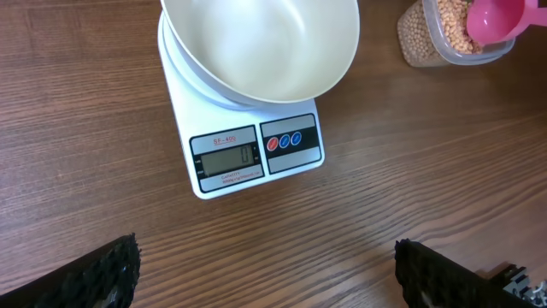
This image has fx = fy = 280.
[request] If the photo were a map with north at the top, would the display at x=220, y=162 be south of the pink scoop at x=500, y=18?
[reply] yes
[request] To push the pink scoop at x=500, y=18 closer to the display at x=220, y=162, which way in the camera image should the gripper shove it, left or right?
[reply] left
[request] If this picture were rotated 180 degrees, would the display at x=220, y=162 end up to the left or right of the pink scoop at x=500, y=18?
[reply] right
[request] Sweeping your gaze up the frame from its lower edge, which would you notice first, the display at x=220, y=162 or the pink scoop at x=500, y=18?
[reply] the display
